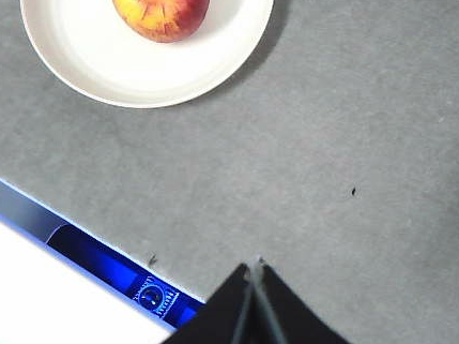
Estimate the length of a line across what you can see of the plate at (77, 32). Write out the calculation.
Actual size ~ 19.1 cm
Edge pixels: (23, 16), (269, 16)
Apparent size = 269 - 23 = 246 px
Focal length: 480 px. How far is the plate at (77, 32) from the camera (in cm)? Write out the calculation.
Depth = focal length * actual size / apparent size = 480 * 19.1 / 246 = 37.3 cm
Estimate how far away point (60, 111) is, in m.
0.388
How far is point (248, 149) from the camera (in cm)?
37.7
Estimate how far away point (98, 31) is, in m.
0.393
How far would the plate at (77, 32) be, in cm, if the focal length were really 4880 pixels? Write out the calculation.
Depth = focal length * actual size / apparent size = 4880 * 19.1 / 246 = 378.9 cm
